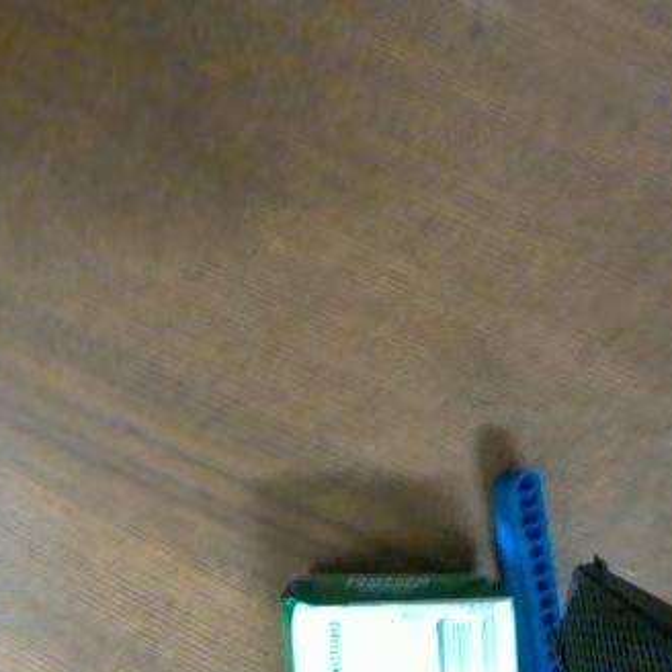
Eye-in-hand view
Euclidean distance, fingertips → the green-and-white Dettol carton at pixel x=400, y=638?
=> My estimate: 8 cm.
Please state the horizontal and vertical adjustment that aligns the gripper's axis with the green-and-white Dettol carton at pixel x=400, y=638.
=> Move 4 cm right and 5 cm down.
